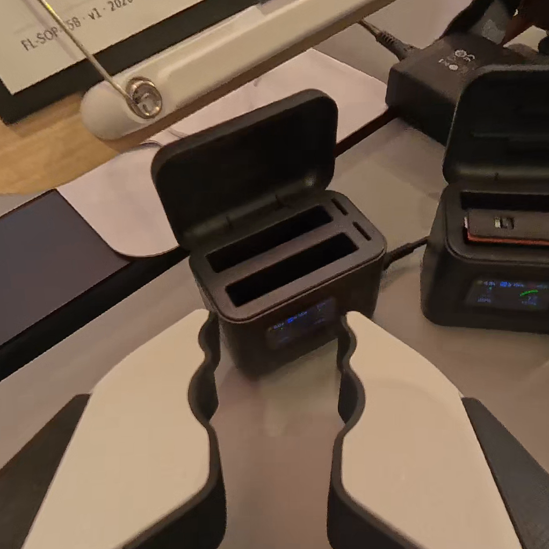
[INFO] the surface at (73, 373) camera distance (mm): 209
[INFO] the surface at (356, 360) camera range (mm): 101
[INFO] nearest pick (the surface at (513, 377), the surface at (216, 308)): surface at (216, 308)
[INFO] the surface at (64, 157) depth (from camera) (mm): 158
